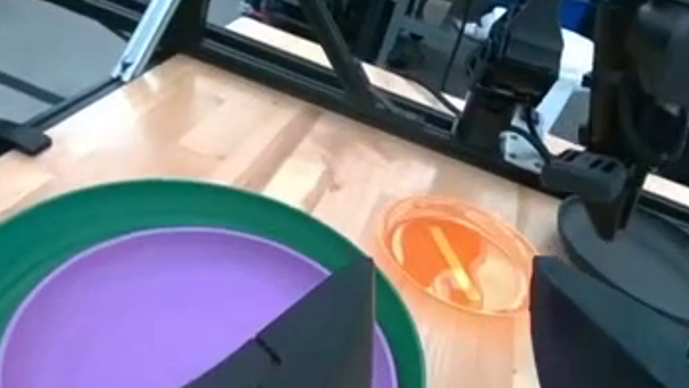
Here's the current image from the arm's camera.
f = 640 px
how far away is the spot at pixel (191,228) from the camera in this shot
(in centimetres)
About 39.6 cm
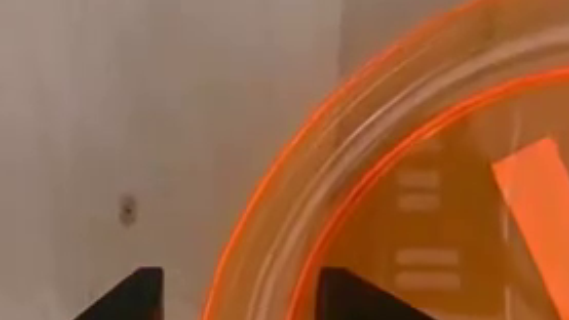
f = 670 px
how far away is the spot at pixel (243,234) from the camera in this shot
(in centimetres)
About 12.8 cm
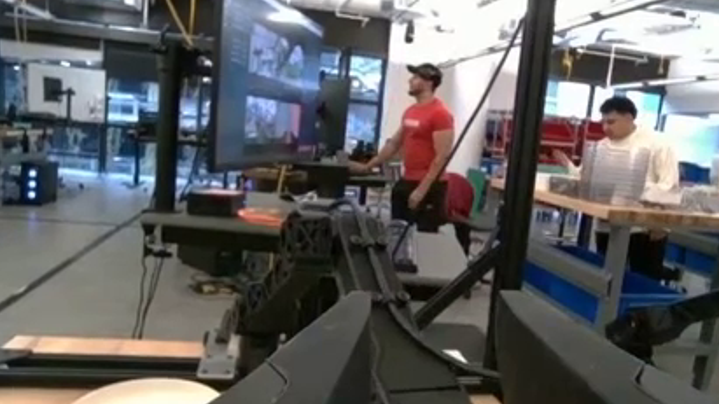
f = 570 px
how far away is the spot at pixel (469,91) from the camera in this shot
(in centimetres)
About 569.6 cm
